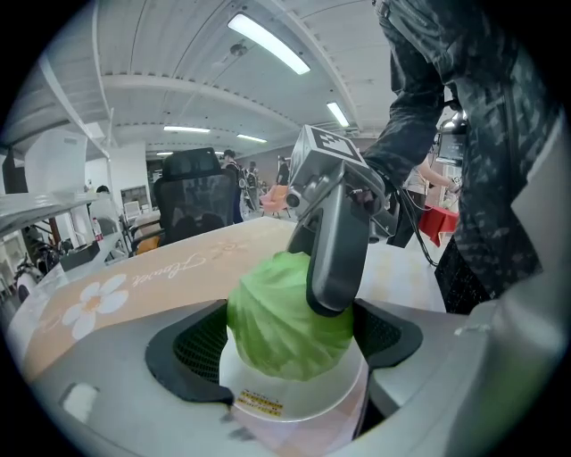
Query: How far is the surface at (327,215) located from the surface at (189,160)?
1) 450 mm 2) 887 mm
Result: 2
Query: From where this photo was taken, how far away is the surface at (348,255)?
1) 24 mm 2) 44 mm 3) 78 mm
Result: 3
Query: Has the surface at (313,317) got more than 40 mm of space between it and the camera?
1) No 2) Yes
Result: 2
